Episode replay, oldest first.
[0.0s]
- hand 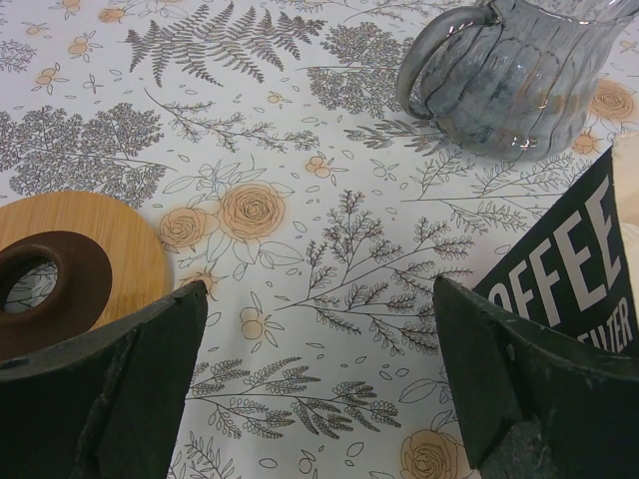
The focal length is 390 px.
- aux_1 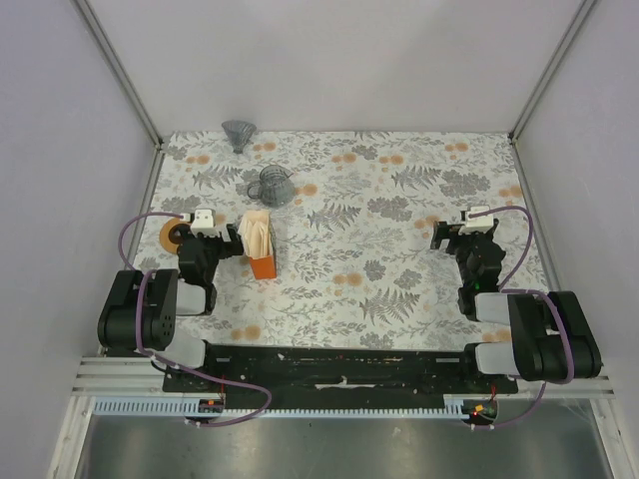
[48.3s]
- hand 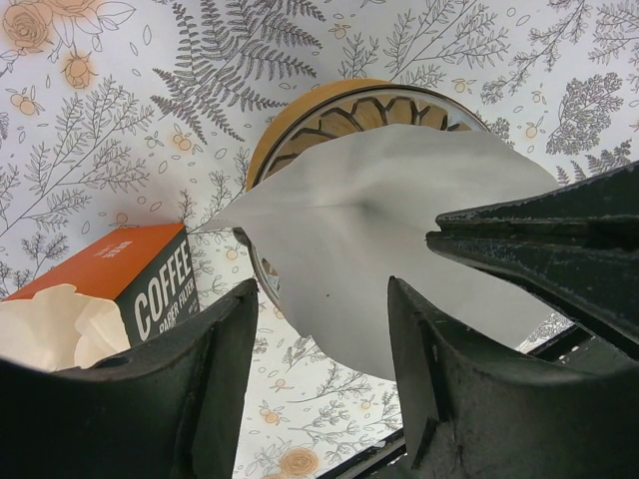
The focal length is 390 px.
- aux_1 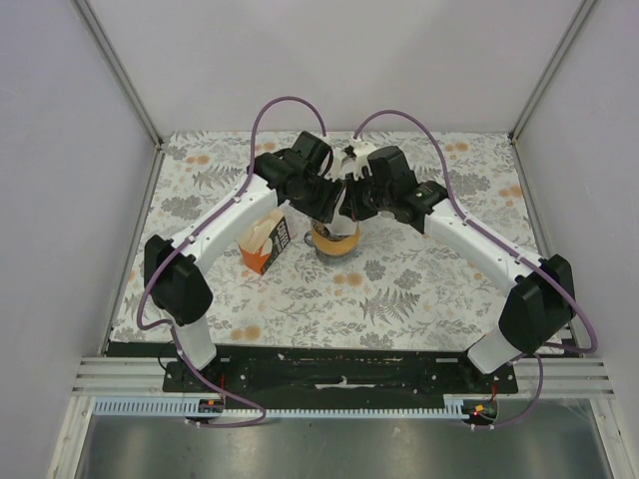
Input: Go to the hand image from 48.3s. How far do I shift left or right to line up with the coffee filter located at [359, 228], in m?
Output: Right: 0.017 m.
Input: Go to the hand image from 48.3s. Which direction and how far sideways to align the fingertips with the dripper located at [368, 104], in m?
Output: Right: 0.018 m.
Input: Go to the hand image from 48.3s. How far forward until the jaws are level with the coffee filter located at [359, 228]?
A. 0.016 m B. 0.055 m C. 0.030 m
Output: C. 0.030 m
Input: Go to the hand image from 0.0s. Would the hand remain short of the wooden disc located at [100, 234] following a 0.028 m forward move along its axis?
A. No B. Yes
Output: B. Yes
